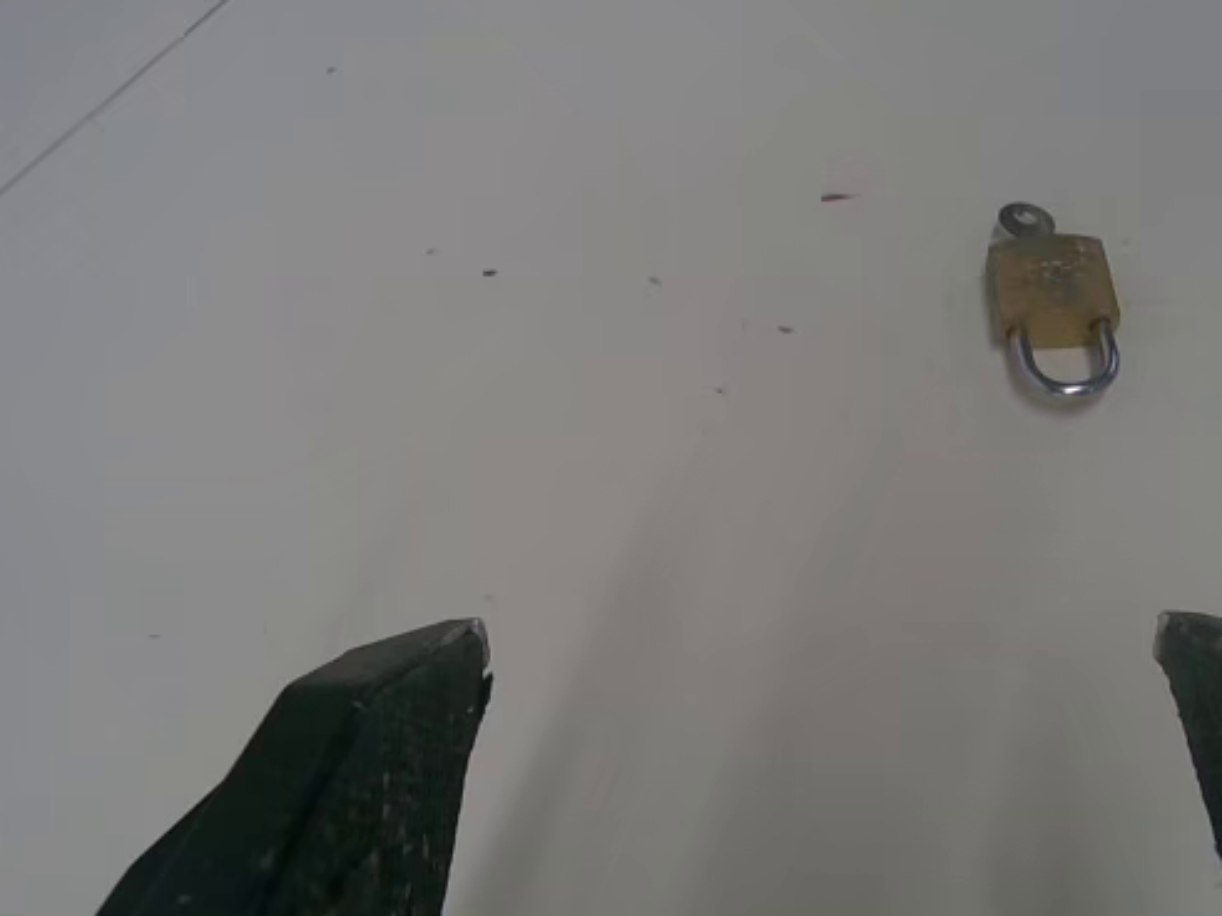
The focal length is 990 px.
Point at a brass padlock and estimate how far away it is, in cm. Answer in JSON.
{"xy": [1049, 280], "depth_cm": 19.7}
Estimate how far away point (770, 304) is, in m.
0.213
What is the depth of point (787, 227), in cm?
22.4
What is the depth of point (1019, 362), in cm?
19.4
